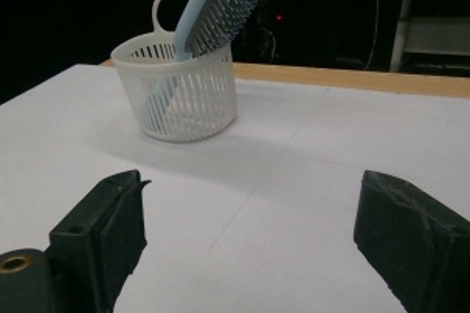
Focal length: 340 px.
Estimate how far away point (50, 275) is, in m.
0.064
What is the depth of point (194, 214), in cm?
29.0
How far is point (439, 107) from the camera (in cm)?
35.4
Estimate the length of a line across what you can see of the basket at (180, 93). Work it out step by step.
Actual size ≈ 16.0 cm
Opposite edges: (129, 40), (229, 125)
Size in pixels = √((229 - 129)² + (125 - 40)²) = 131 px
